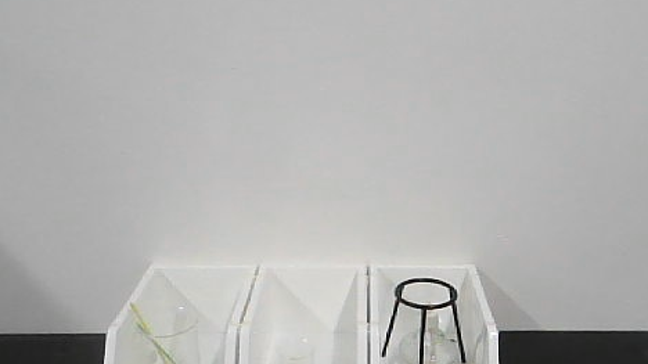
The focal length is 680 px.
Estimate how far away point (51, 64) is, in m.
0.876
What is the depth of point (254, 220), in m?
0.960
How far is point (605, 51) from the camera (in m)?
0.879
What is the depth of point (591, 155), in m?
0.927
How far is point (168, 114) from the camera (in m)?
0.901
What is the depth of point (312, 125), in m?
0.910
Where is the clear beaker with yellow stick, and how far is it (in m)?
(175, 342), 0.985 m
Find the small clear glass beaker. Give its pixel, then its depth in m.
(297, 350), 0.969 m
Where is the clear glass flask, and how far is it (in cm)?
(441, 363), 91.1 cm
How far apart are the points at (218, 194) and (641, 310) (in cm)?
65.0
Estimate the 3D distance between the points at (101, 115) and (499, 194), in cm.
54.7
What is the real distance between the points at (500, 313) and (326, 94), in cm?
40.8
